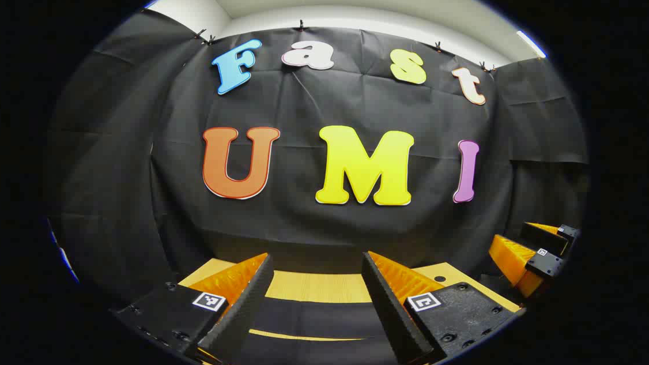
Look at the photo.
What's the z-distance of the point at x=196, y=286 from the camera? I need it in millimeters.
72 mm
Distance between the point at x=300, y=103 and the point at x=196, y=286 please
I need it in millimeters.
734 mm
Distance between the point at x=451, y=194 and the point at x=335, y=199 please
I need it in millimeters.
553 mm
Give me the range from the camera to the point at x=288, y=256. I need it in millimeters.
646 mm
